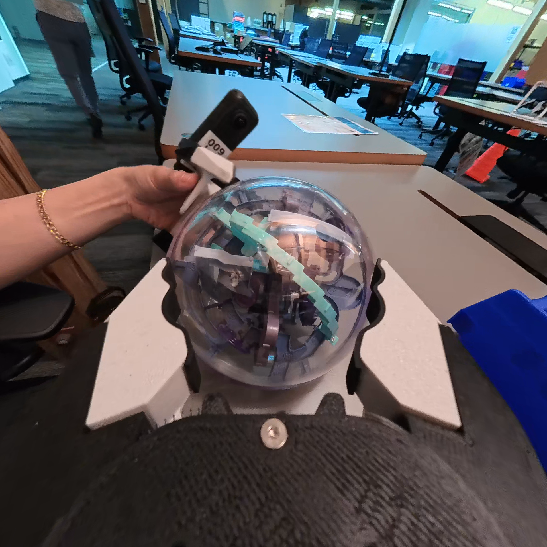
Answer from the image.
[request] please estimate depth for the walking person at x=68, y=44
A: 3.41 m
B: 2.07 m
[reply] B
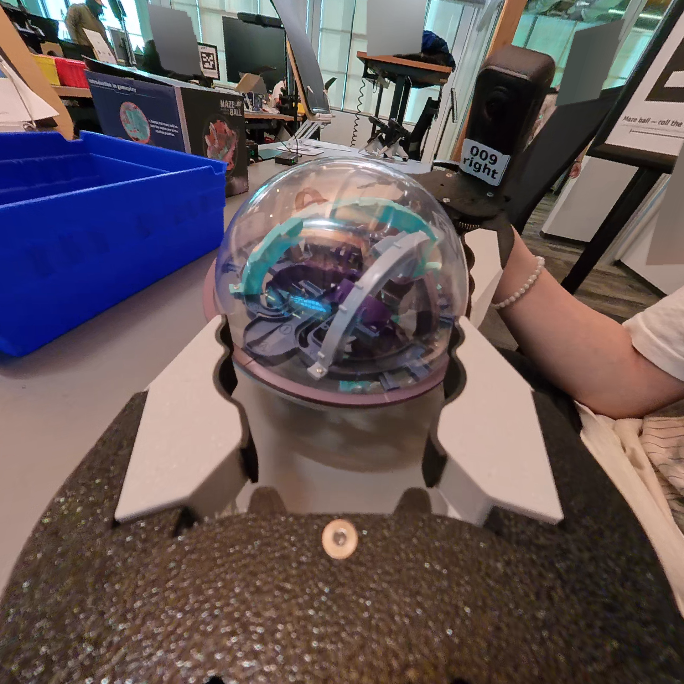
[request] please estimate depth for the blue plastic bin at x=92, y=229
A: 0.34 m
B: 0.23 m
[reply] B
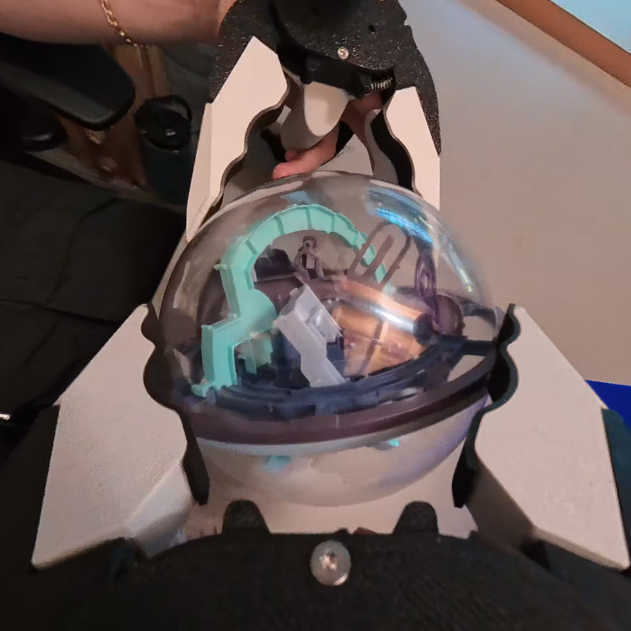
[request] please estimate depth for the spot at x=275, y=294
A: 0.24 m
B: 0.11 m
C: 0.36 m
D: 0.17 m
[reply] B
